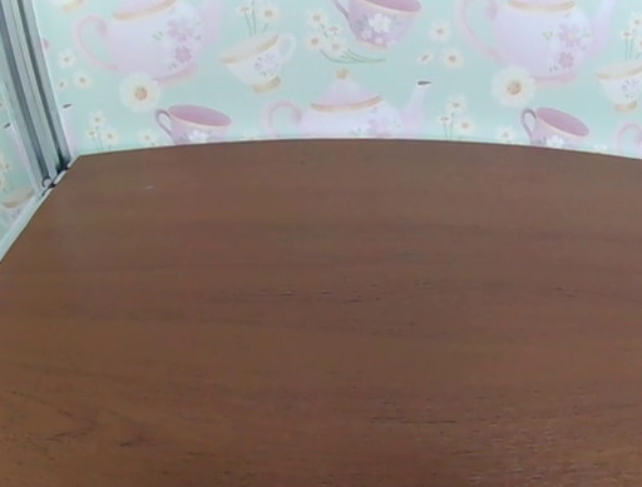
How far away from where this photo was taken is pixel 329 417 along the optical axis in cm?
21.3

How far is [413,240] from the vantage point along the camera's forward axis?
0.307 meters

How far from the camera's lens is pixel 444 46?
393mm

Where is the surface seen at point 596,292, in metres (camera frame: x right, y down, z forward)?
(0.155, 0.023, 0.267)

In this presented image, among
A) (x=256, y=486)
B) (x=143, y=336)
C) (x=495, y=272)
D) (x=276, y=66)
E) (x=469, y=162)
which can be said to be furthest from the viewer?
(x=276, y=66)

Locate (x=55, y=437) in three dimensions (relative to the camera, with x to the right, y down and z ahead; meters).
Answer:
(-0.121, 0.085, 0.205)

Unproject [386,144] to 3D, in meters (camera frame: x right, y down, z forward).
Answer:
(0.051, -0.077, 0.405)

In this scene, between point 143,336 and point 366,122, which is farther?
point 366,122

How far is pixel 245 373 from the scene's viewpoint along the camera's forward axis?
23.4cm

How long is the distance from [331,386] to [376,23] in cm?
28.7

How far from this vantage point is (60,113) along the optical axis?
429mm

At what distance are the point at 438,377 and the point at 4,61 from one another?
0.413 m

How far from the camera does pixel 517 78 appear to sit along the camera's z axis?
0.401 meters

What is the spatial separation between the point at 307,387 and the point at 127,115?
31.9 cm

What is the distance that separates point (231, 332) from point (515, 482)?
0.150 m

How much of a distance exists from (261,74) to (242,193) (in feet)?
0.394

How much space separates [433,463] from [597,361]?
103mm

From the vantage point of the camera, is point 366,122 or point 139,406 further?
point 366,122

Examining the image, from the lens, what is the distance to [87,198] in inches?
14.51

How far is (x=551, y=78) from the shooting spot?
15.65 inches

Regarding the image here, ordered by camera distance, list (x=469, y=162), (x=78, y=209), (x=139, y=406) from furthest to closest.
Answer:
(x=469, y=162) > (x=78, y=209) > (x=139, y=406)

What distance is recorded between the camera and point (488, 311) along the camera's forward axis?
25.9 cm

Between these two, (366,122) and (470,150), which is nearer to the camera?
(470,150)
